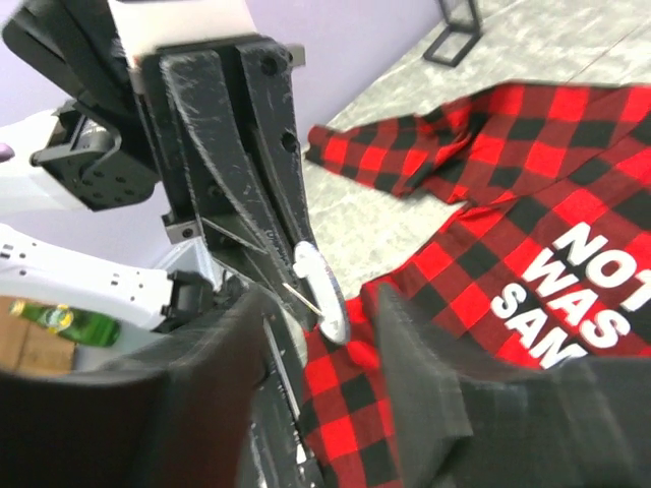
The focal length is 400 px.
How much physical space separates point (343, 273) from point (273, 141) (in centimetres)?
39.7

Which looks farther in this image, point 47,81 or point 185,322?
point 47,81

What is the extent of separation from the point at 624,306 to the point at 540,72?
327 mm

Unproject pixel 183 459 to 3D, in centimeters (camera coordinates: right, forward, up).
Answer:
(-2.7, 7.2, -3.9)

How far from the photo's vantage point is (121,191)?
28.5 cm

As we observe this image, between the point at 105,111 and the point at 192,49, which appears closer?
the point at 192,49

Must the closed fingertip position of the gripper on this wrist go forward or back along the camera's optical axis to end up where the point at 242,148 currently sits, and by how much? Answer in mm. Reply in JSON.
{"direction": "forward", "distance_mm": 22}

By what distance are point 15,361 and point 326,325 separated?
33.81 inches

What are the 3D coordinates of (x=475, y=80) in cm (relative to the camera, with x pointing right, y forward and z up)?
(20.8, 57.9, 23.5)

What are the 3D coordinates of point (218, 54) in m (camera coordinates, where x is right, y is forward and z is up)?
(-0.047, 0.161, 0.076)

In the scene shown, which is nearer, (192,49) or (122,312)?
(192,49)

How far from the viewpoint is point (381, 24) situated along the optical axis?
68.8 centimetres

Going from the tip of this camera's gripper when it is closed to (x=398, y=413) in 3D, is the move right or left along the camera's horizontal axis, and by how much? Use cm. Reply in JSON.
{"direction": "right", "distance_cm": 2.2}

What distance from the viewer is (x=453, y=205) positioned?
50.9 cm

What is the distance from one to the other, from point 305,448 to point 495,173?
40.7 cm

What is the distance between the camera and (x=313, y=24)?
64.7cm

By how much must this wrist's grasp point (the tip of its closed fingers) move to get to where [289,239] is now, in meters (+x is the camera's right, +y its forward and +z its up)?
(-0.014, 0.026, 0.020)

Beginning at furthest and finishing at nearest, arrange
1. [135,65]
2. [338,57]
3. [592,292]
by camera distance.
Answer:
[338,57]
[592,292]
[135,65]

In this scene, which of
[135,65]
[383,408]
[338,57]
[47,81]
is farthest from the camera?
[338,57]

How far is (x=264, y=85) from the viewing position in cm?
17.1

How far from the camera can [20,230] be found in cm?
70.3

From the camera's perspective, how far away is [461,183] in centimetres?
51.2

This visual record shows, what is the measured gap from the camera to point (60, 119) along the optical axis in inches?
11.46

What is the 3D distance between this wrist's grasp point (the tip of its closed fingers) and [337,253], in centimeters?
43.4

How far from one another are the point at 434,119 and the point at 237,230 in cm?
42.2

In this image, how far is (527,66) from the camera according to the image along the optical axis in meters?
0.540

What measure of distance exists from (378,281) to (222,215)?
1.005 ft
